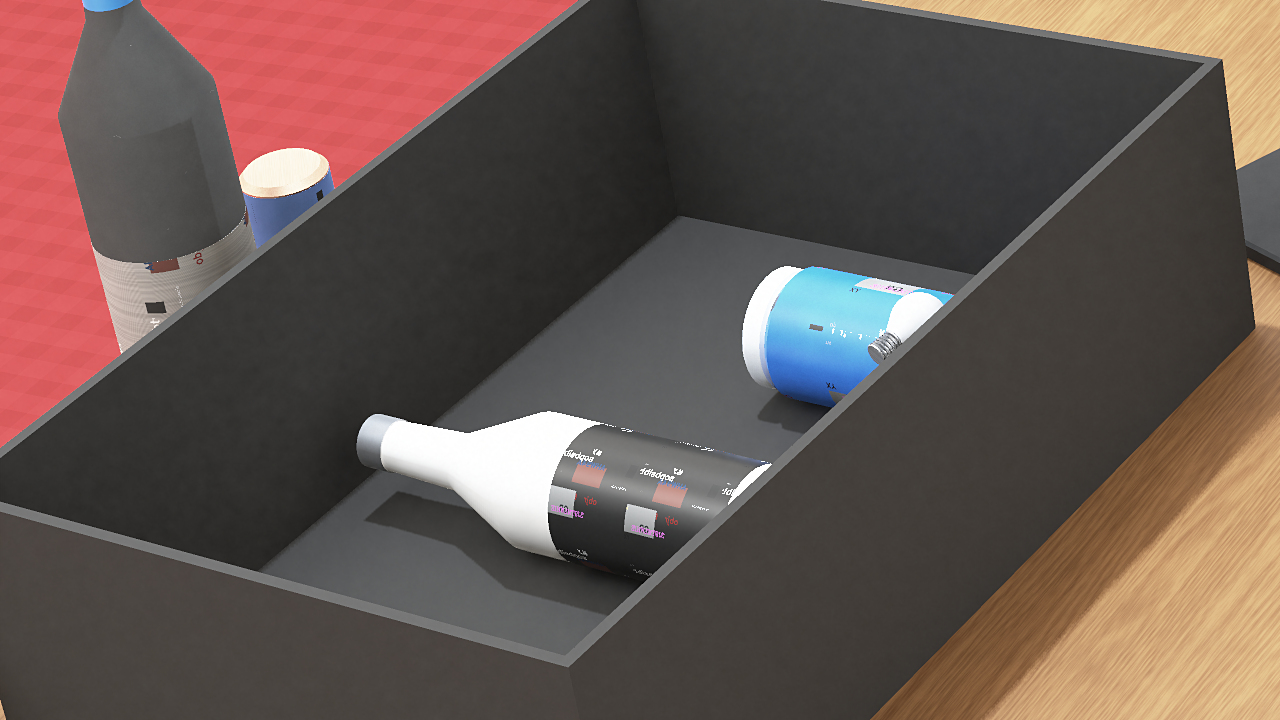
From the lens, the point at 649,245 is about 9.1 ft away.
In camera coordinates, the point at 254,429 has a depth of 8.3 ft.
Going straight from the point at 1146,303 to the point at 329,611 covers 1.7 ft.
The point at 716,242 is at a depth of 9.1 ft.
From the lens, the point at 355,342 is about 8.5 ft away.
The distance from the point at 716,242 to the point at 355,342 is 0.9 ft.
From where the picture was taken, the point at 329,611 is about 7.2 ft away.
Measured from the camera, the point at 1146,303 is 8.2 ft away.
